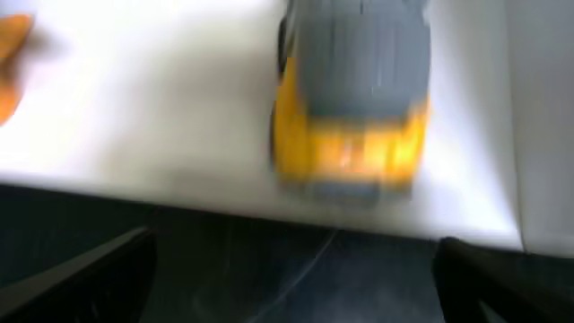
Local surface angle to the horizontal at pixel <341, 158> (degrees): 31
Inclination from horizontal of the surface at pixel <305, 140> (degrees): 42
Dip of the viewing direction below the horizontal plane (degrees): 76
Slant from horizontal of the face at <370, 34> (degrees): 17
